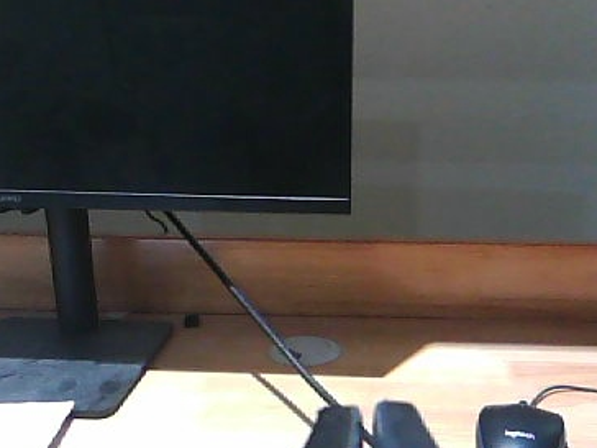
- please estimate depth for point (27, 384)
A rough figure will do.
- 686mm.
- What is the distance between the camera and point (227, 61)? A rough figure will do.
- 610mm.
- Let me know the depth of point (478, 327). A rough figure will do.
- 795mm.
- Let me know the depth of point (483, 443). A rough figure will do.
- 547mm.
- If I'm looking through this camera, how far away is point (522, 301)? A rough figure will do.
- 807mm.
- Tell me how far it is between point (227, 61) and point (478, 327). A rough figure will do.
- 370mm.
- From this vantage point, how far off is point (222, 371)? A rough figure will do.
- 715mm.
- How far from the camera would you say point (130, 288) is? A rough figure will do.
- 851mm.
